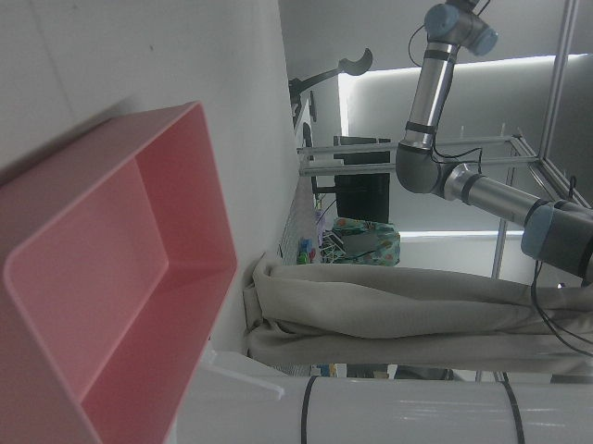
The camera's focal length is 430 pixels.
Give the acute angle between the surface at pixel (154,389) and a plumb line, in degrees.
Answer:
1
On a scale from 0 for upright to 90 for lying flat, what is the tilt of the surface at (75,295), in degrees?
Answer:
89
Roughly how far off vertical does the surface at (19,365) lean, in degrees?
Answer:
2
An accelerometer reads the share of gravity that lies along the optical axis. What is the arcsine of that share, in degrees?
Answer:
10
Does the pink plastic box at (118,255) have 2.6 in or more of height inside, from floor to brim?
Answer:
Yes.
